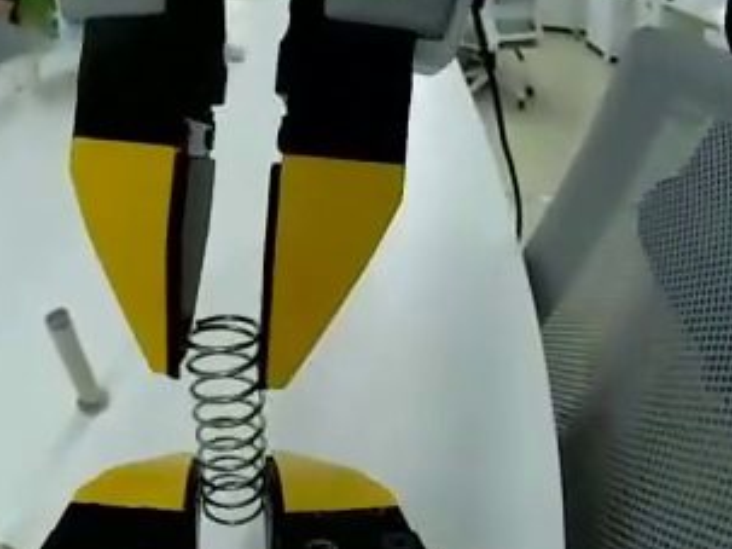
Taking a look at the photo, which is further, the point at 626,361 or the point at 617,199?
the point at 617,199

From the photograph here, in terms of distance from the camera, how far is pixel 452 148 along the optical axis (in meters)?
0.47

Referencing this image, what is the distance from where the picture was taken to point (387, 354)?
25.9 centimetres

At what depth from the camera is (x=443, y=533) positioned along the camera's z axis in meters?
0.18

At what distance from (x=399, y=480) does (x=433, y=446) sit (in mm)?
23

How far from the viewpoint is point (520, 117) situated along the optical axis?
112.47 inches

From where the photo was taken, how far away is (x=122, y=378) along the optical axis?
0.764 feet

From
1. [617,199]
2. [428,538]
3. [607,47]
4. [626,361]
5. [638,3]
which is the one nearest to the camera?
[428,538]

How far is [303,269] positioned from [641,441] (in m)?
0.20

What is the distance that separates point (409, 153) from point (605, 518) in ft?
1.15

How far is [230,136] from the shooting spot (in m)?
0.50

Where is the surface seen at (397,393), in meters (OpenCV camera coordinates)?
(0.016, 0.056, 0.238)

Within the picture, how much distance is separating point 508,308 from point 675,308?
0.337 ft

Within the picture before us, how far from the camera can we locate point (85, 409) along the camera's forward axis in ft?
0.70

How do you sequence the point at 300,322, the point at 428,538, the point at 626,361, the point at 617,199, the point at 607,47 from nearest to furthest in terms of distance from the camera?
the point at 300,322
the point at 428,538
the point at 626,361
the point at 617,199
the point at 607,47

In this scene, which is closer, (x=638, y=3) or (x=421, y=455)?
(x=421, y=455)

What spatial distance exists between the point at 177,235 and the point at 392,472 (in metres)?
0.15

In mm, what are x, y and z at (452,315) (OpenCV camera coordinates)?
(49, 23, 284)

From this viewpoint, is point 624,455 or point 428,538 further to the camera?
point 624,455

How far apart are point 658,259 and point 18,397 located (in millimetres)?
331

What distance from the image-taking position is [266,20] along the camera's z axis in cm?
115.2

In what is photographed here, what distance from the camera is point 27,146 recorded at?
1.642 feet

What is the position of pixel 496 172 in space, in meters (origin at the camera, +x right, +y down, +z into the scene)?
(0.116, -0.084, 0.429)
